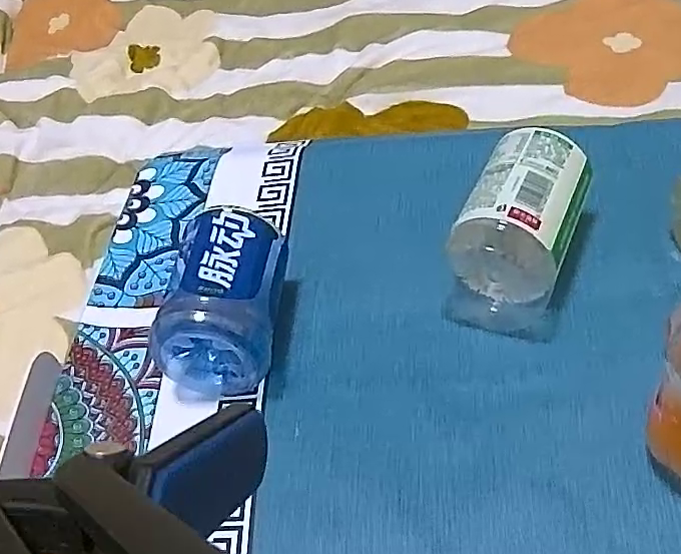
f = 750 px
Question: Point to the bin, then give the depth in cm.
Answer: The camera can't see the bin from here.

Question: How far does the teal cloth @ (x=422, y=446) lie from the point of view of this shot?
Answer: It's about 36.2 centimeters away.

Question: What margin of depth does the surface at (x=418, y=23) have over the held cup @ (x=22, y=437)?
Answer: I don't see any held cup in this image.

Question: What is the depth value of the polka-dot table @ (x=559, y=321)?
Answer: No polka-dot table in view, so I can't say.

